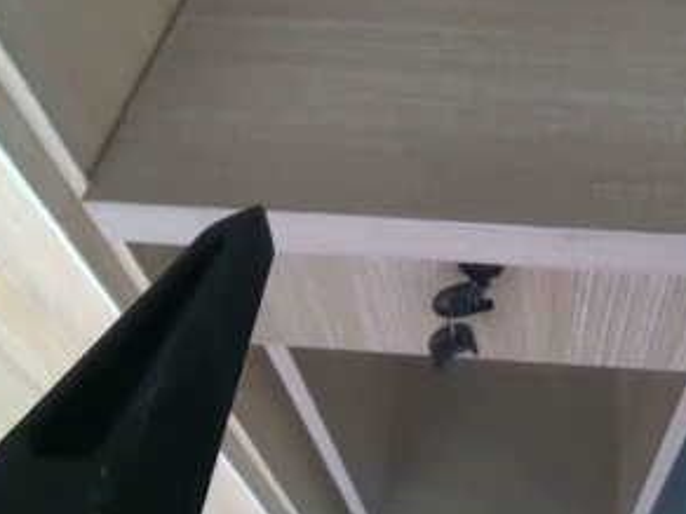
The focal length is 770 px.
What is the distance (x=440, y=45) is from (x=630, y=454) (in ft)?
1.438

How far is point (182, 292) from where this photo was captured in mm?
109

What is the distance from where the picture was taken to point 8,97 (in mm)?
305

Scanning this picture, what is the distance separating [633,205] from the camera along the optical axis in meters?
0.298

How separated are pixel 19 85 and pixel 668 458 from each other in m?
0.460

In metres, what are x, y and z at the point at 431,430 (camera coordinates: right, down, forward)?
(0.096, 0.185, 0.810)

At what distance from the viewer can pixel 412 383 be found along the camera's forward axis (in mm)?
846

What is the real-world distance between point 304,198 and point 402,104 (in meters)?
0.067

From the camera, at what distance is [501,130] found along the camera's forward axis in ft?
1.090

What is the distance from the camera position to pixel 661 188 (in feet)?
0.986

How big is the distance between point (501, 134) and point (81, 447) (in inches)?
10.64

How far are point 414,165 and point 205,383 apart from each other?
233 mm

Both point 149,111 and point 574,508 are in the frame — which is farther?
point 574,508

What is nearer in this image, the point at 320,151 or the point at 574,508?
the point at 320,151

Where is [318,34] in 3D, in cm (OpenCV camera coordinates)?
(-1.0, -10.8, 38.7)

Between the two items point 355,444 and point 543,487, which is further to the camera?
point 543,487

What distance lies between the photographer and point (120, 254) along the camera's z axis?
1.220 ft

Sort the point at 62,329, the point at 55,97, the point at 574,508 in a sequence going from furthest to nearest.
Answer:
the point at 574,508, the point at 62,329, the point at 55,97

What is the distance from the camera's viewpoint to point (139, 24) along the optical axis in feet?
1.226

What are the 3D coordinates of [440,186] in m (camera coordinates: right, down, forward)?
(0.041, -0.028, 0.319)

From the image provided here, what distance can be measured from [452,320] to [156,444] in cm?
27.4

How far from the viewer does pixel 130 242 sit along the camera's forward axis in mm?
362

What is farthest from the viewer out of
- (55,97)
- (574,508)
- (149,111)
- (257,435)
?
(574,508)
